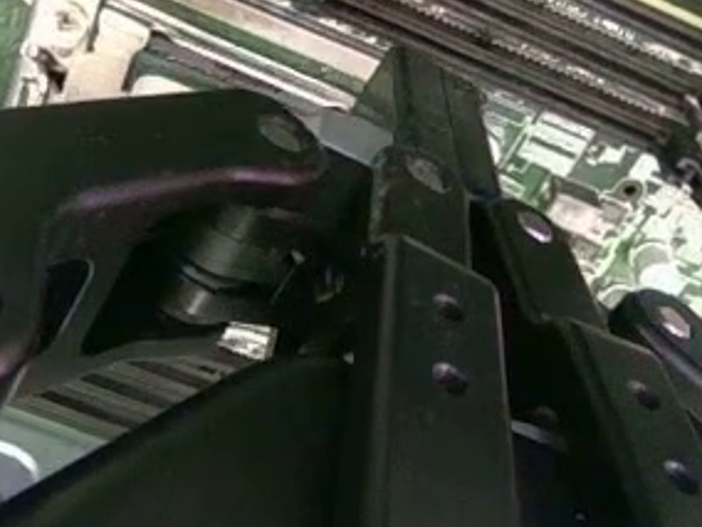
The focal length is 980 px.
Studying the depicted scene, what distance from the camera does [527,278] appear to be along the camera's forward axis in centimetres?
11.6

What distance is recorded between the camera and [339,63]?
0.18 meters

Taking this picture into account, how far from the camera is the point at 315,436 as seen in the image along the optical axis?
85mm

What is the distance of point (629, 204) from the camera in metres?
0.20

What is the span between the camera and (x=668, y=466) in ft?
0.29

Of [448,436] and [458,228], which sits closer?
[448,436]

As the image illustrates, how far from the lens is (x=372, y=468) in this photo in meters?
0.07

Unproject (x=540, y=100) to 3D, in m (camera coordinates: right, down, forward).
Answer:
(0.036, -0.031, 0.182)

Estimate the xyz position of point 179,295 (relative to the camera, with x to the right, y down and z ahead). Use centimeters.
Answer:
(-1.9, 0.3, 11.0)

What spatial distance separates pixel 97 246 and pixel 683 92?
125 millimetres

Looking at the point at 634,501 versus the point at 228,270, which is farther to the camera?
the point at 228,270

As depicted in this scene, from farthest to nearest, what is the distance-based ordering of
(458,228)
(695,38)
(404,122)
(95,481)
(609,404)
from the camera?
(695,38)
(404,122)
(458,228)
(609,404)
(95,481)

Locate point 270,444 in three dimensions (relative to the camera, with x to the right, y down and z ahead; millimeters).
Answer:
(-7, 14, 81)

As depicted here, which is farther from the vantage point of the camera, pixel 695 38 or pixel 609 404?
pixel 695 38

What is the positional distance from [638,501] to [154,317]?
5.4 centimetres

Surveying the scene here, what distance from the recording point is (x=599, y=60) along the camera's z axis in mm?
178

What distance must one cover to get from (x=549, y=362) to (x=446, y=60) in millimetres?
88

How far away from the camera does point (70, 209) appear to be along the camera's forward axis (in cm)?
8.7

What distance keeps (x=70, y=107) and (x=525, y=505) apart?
0.06 m

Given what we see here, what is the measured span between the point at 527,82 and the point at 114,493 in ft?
0.43

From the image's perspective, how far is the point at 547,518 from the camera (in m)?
0.09

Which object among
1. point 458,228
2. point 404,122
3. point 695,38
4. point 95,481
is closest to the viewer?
point 95,481

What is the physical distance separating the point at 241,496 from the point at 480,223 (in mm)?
62
